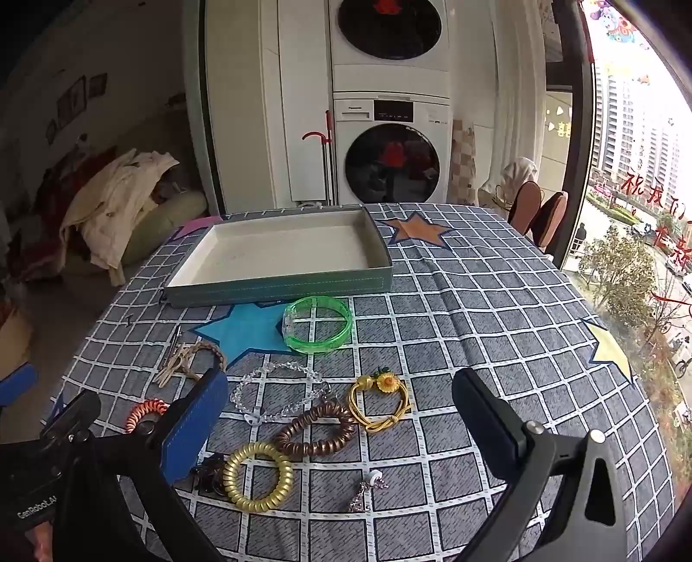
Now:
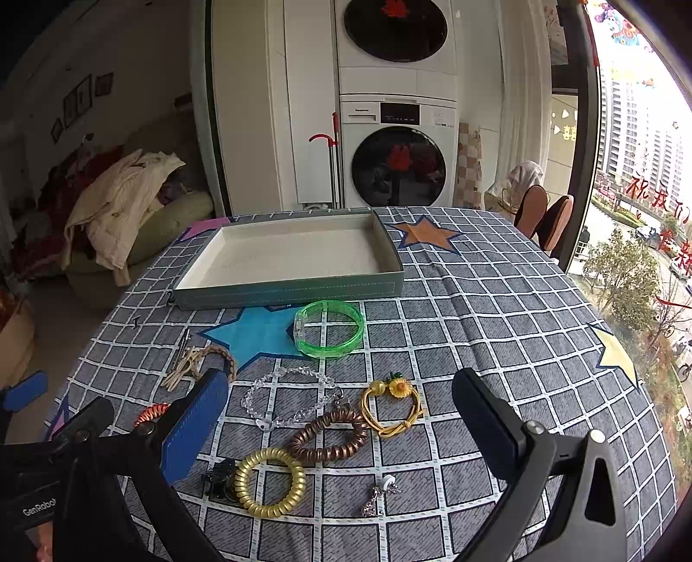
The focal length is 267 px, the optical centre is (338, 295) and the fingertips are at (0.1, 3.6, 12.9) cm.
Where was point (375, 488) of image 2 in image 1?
[361, 483]
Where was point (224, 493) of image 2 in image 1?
[213, 487]
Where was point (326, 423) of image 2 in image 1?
[313, 417]
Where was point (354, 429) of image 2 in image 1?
[340, 423]
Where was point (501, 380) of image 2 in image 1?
[490, 375]
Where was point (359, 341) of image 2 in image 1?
[347, 336]
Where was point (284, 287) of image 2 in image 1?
[273, 283]
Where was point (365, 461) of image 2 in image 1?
[352, 455]
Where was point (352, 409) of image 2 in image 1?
[339, 404]
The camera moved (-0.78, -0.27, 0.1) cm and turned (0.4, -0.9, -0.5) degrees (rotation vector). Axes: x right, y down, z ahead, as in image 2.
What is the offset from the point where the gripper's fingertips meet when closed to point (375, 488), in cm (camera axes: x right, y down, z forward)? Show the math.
Same point in image 1: (361, 483)
Lens distortion: too large to triangulate
Estimated depth ≈ 14.6 cm
Right of the camera ≈ 2.5 cm
Down from the camera ≈ 13.3 cm
From the fingertips = (right, down, depth) - fingertips = (2.5, 13.3, 14.6) - (0.1, 3.6, 12.9) = (2.4, 9.7, 1.7) cm
Would closing now pinch that exact spot? no
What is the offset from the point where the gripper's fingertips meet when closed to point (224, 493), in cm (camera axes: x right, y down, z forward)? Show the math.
Same point in image 1: (213, 487)
Lens distortion: too large to triangulate
Estimated depth ≈ 14.1 cm
Right of the camera ≈ -8.3 cm
Down from the camera ≈ 14.4 cm
From the fingertips = (right, down, depth) - fingertips = (-8.3, 14.4, 14.1) - (0.1, 3.6, 12.9) = (-8.4, 10.8, 1.2) cm
Would closing now pinch that exact spot? no
